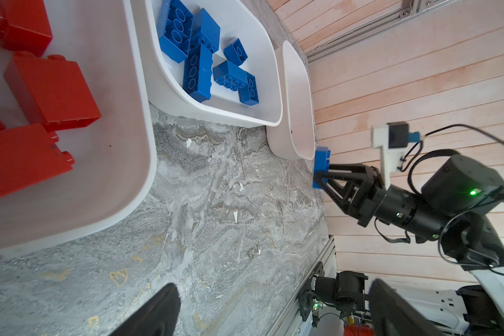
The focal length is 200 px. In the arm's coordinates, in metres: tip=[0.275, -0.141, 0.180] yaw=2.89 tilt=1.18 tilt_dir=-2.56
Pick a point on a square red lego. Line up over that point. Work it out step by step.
Square red lego: pixel (47, 84)
Spot straight below the gripper: (113, 270)
Offset right in the image ≈ -0.075 m
Offset up in the image ≈ 0.118 m
Image right, in the arm's axes = (cos(yaw), sin(yaw)) = (cos(2.89), sin(2.89)) = (-0.969, 0.249)
Image up, in the arm's axes = (-sin(yaw), cos(yaw)) = (-0.249, -0.969)
Move = offset right × image right + offset up × image up = -0.075 × (-0.969, 0.249) + 0.118 × (-0.249, -0.969) = (0.043, -0.133) m
Target = tip + move = (0.275, -0.141) + (0.043, -0.133) = (0.318, -0.274) m
Length of the move = √(0.043² + (-0.133)²) = 0.140 m
Lined up before the move (within 0.02 m)? 0.140 ≥ 0.02, so no
